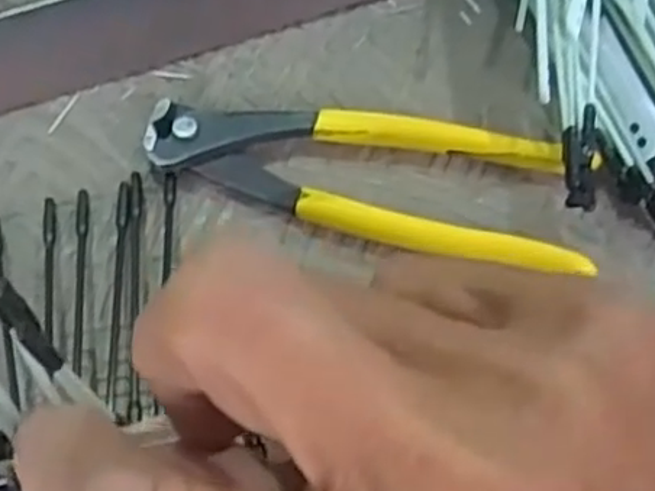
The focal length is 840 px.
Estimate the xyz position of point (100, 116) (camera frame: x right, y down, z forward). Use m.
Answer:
(-0.089, -0.051, 0.329)

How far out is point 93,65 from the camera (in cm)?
33.3

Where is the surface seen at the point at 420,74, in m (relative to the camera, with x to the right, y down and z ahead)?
(0.037, -0.068, 0.337)

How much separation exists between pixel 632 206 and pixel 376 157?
0.311ft

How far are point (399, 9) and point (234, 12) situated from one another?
6.8 centimetres

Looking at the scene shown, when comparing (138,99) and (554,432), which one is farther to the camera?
(138,99)

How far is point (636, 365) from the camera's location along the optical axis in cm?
11.9

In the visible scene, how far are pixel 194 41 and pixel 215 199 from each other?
7.0 cm

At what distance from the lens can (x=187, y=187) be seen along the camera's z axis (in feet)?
1.028

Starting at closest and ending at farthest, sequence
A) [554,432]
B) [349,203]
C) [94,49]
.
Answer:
[554,432] < [349,203] < [94,49]

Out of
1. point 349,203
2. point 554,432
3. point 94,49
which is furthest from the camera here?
point 94,49

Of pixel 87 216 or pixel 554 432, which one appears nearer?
pixel 554 432

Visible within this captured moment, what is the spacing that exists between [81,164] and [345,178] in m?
0.101

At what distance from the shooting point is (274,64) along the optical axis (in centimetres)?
34.0

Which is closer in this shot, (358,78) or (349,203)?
(349,203)

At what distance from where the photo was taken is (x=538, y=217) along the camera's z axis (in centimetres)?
31.2

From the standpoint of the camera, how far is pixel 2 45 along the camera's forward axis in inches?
12.73

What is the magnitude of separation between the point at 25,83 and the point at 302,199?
0.123 meters

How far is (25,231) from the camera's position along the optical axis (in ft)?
1.015

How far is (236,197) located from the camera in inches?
12.42

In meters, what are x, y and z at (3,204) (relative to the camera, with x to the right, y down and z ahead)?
(-0.121, -0.015, 0.312)

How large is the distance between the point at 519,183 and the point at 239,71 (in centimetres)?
11.8

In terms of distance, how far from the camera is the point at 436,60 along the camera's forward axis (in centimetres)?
34.1
